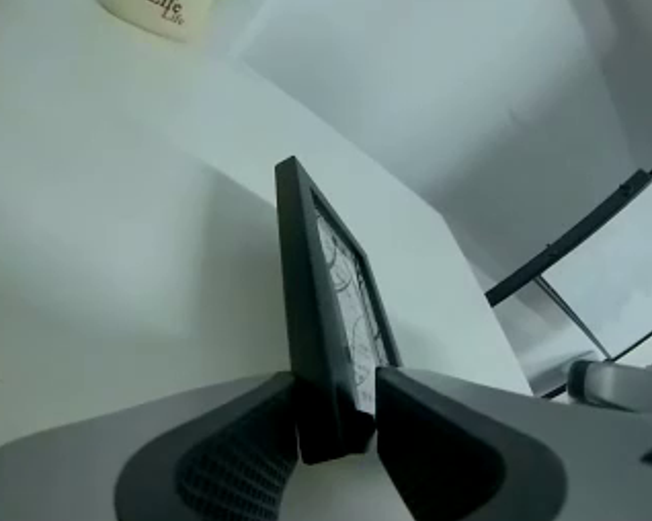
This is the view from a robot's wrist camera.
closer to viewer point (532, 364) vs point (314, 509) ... Point (314, 509).
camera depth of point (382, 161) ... 72cm.
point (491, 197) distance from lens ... 81cm.
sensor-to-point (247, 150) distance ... 25cm.
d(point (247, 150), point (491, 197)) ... 78cm.
